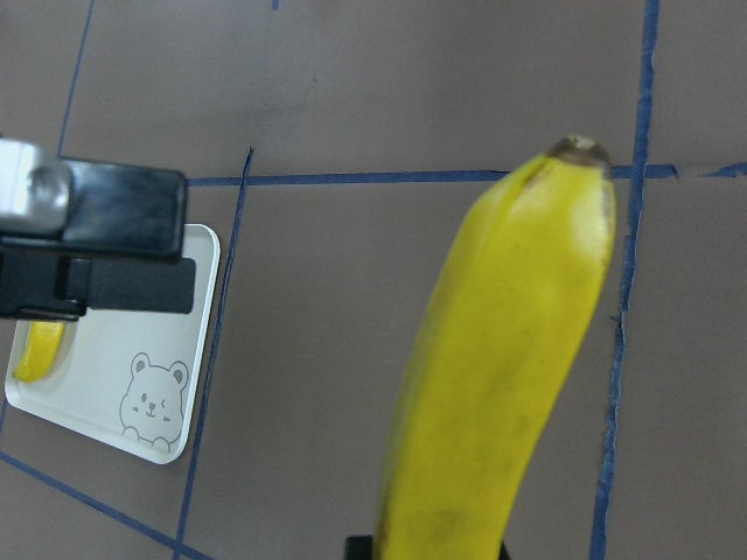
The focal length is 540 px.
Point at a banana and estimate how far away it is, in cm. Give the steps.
Position in the image: (511, 303)
Opposite edges: (421, 325), (564, 381)
Size in the image = √((564 - 421)² + (381 - 325)²) = 154 px
True size ≈ 3.1 cm
Distance = focal length × true size / size in the image = 540 × 3.1 / 154 = 10.9 cm
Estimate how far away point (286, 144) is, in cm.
58.1
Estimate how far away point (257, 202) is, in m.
0.589
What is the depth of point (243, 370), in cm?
56.0
